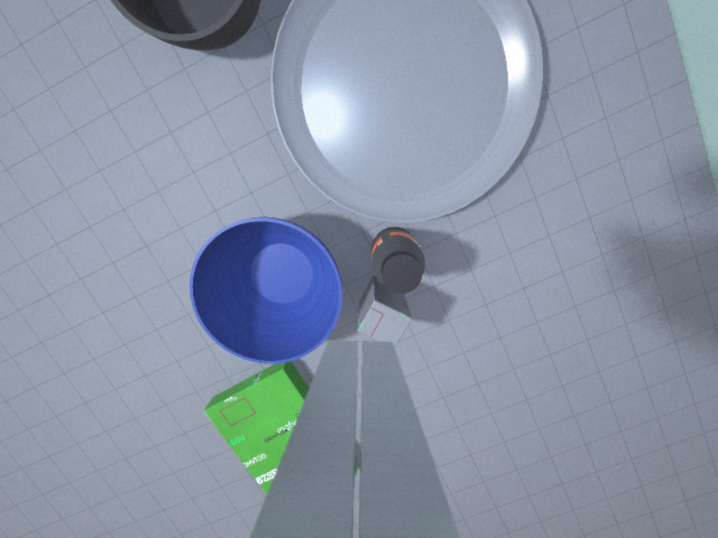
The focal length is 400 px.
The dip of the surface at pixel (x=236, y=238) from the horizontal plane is 64 deg.
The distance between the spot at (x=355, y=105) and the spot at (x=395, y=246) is 5 inches.
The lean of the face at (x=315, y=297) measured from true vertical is 40 deg.
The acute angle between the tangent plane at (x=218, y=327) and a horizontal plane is 81 deg.
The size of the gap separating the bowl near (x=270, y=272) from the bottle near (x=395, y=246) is 1 inch.
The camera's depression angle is 75 deg.
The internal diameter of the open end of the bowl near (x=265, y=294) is 5 inches.
